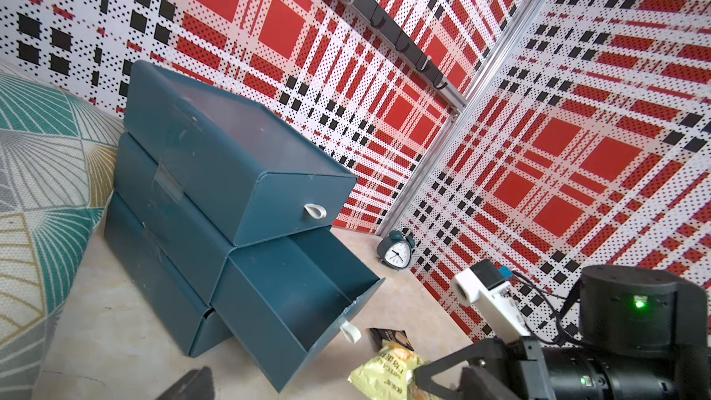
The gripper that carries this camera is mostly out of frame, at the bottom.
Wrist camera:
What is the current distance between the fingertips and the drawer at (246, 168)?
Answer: 16.9 centimeters.
